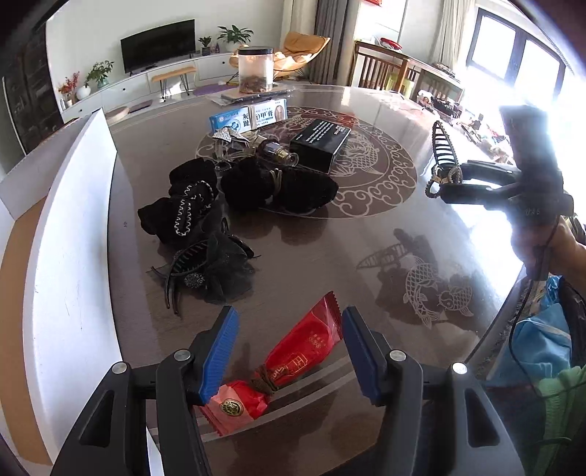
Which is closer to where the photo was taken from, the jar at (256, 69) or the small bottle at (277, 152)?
the small bottle
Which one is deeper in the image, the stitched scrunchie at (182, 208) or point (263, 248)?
point (263, 248)
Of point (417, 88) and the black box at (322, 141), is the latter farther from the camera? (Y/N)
N
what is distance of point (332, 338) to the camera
13.8 centimeters
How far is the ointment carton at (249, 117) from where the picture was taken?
30.4 centimeters
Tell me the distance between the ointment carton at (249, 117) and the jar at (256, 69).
22.5 centimeters
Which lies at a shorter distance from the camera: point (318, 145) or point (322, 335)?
point (322, 335)
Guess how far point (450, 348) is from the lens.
16.0 centimeters
